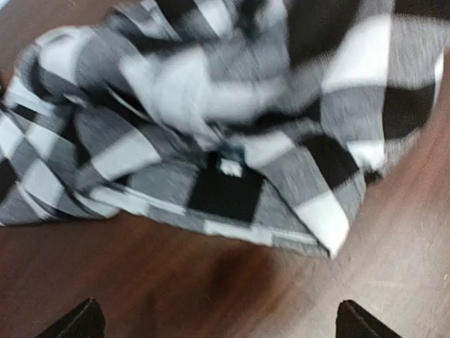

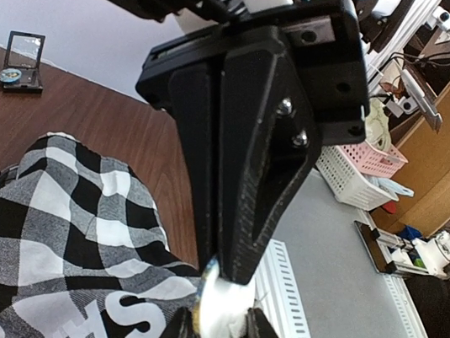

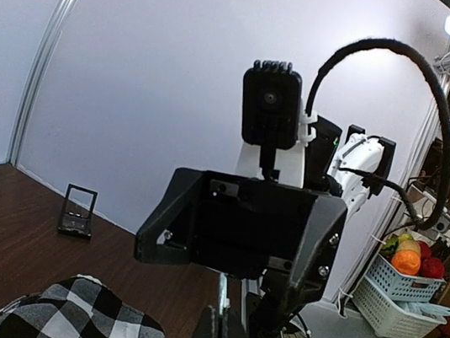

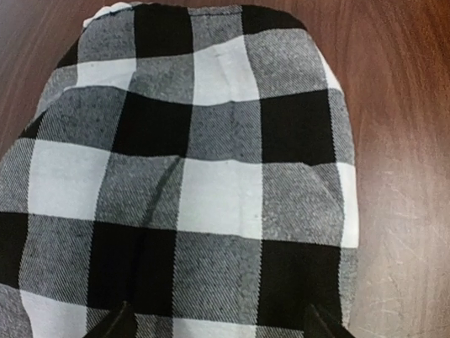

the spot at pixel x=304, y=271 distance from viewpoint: 0.115 m.
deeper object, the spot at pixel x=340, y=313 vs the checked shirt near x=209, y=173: The checked shirt near x=209, y=173.
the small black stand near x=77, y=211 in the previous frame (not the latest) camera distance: 0.575 m.
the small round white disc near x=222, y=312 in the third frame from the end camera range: 0.086 m.
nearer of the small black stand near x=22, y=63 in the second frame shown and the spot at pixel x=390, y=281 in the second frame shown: The small black stand near x=22, y=63 in the second frame shown.
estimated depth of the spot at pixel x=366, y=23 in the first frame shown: 0.109 m.
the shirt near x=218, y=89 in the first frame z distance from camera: 0.116 m.
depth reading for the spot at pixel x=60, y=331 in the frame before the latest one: 0.238 m.
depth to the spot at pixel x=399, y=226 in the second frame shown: 2.302 m.
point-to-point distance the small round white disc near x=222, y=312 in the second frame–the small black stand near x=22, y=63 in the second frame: 0.541 m.
